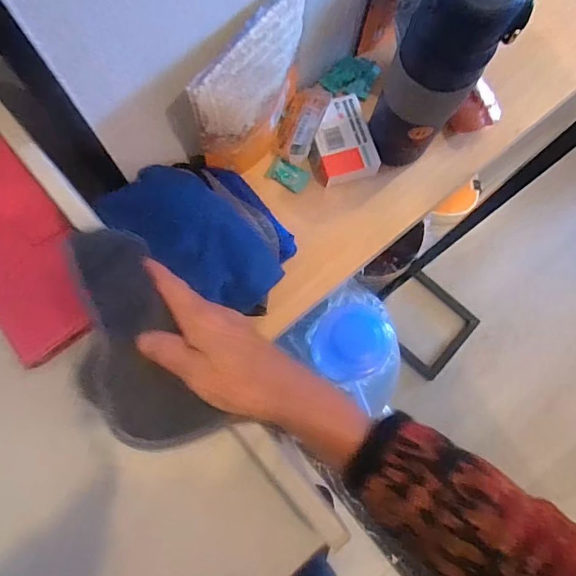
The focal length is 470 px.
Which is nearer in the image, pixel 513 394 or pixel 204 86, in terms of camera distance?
pixel 204 86

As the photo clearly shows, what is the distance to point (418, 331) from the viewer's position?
1.074 meters

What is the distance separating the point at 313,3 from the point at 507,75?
267 mm

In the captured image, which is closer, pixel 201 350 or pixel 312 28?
pixel 201 350

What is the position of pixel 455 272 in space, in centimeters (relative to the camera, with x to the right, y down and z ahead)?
(38.5, -3.7, 110.7)

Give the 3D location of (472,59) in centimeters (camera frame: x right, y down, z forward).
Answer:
(14.0, -17.5, 36.6)

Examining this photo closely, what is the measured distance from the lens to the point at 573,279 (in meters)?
1.072

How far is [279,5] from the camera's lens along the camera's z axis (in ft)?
1.188

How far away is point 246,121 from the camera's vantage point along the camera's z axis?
1.403 feet

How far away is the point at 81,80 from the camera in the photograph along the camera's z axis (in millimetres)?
299

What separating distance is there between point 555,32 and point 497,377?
74.6cm

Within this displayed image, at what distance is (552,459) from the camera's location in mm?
1044

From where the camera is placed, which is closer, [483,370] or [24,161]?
[24,161]

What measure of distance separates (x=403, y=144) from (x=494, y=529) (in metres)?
0.370

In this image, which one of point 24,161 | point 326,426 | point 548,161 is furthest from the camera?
point 548,161

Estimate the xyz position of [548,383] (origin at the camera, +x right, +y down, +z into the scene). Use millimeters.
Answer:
(578, 212, 1079)

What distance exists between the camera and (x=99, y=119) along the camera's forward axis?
33.7 cm

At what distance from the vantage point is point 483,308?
1.103 m

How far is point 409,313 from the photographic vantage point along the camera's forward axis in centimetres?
108.1

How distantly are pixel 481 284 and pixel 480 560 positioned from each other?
3.077 ft

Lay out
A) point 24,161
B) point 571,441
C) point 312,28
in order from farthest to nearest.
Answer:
point 571,441
point 312,28
point 24,161

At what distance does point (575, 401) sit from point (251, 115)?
3.283ft

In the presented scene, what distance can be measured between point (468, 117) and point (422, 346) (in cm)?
65.3
